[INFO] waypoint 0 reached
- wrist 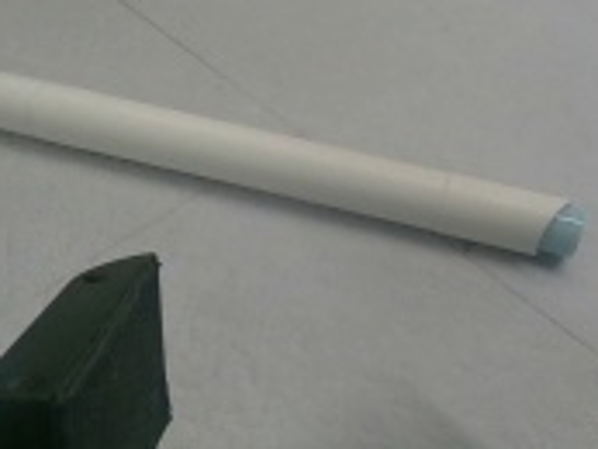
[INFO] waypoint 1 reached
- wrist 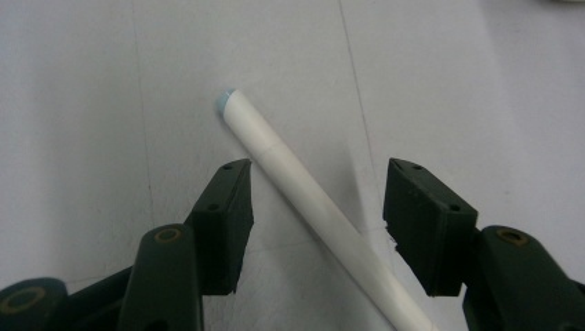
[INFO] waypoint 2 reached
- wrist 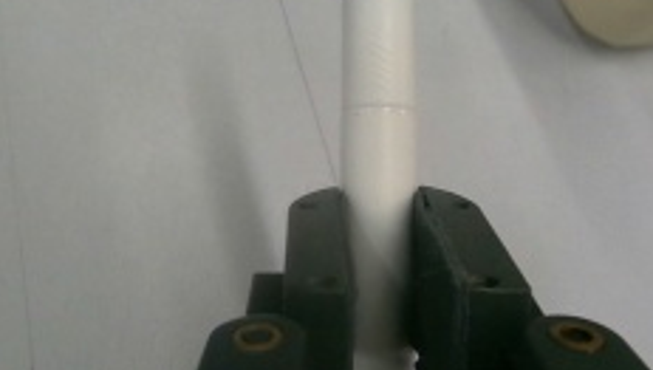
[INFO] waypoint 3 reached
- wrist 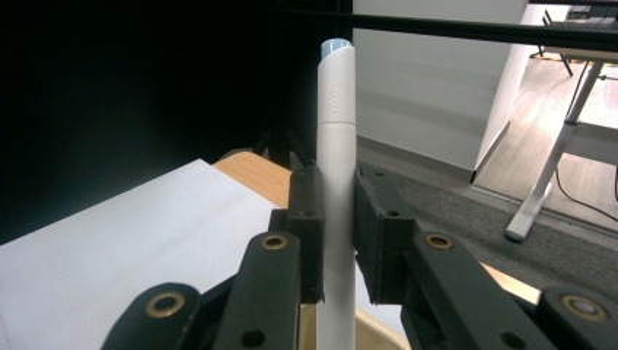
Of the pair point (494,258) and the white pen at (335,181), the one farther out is point (494,258).
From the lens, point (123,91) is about 736 mm away.
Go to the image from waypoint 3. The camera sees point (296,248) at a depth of 69 mm.
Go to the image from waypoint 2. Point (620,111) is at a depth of 211 mm.
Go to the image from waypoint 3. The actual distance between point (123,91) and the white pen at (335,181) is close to 802 mm.
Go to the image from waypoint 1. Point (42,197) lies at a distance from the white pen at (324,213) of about 109 mm.
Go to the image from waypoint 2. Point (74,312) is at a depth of 165 mm.
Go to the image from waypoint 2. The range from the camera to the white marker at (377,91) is 91 mm.
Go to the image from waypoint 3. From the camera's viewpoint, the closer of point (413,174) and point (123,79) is point (123,79).
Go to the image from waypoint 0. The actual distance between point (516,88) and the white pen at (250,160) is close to 78 mm.
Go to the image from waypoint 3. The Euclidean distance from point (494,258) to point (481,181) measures 528 mm.
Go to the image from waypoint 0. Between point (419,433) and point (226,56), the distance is 113 mm.
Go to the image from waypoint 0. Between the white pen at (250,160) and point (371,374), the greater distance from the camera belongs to the white pen at (250,160).
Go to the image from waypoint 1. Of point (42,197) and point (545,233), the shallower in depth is point (42,197).
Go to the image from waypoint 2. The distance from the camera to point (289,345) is 68 mm.
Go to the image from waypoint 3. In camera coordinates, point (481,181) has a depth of 1591 mm.
